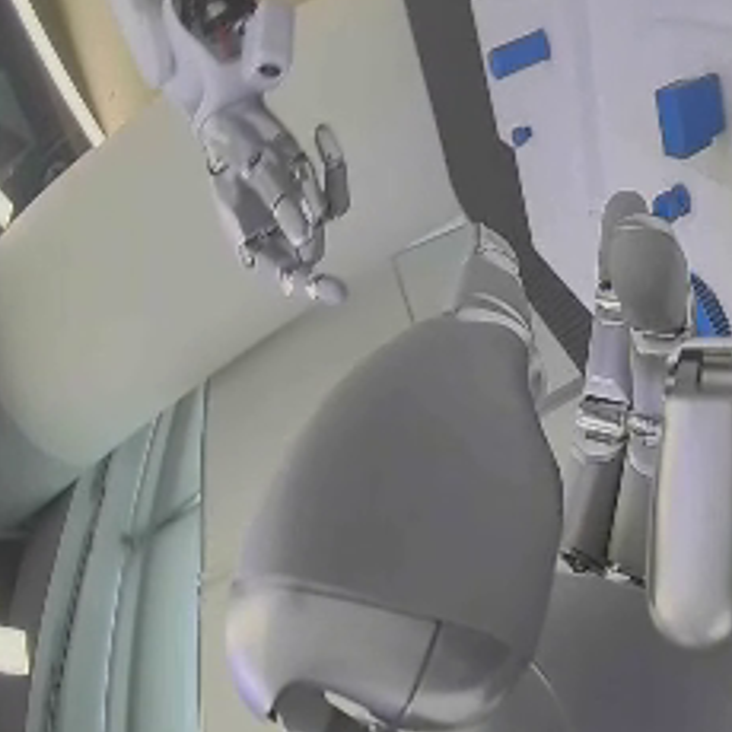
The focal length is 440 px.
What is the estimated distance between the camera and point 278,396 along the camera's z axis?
136.3 cm

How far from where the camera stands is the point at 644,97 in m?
0.15

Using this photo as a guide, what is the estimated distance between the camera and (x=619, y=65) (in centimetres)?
15.6

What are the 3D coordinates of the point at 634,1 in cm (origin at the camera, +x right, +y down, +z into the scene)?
(10.3, -12.5, 12.9)

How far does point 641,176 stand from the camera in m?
0.17

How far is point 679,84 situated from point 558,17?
0.373 feet

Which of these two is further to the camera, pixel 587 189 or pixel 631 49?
pixel 587 189

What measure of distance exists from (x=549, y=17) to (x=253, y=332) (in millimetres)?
1213

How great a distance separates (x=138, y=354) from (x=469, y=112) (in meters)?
1.18

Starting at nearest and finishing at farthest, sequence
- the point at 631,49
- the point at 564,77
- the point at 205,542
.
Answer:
the point at 631,49 < the point at 564,77 < the point at 205,542

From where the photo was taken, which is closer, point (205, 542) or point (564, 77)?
point (564, 77)

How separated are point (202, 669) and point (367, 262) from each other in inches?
43.69

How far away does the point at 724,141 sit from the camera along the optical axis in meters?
0.11

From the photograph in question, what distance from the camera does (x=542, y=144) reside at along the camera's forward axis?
264 mm

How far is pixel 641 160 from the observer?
16.6cm

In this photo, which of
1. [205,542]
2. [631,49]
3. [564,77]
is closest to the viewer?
[631,49]

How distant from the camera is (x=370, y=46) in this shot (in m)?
1.15

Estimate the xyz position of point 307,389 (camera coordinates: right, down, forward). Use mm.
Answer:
(-177, 56, 1321)

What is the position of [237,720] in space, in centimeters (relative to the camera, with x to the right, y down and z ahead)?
(-34.9, 65.0, 91.8)

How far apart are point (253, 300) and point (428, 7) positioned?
0.97 meters

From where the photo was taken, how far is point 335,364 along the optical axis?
4.354ft

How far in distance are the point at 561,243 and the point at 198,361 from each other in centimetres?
122.5
